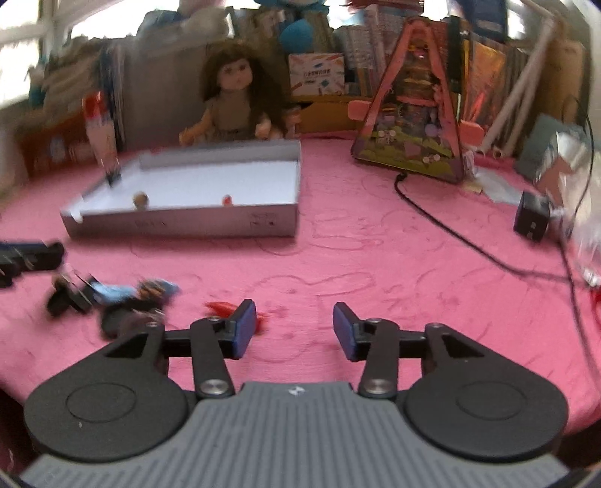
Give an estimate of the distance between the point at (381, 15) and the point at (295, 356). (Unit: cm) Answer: Estimated: 65.9cm.
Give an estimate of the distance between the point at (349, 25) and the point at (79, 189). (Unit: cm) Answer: Estimated: 64.5cm.
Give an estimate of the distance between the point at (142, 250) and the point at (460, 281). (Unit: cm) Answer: Estimated: 30.0cm.
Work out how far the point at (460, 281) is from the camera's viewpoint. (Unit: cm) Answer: About 20.8cm.
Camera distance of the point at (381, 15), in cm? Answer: Its depth is about 44.8cm.
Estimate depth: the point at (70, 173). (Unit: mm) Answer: Approximately 523mm.
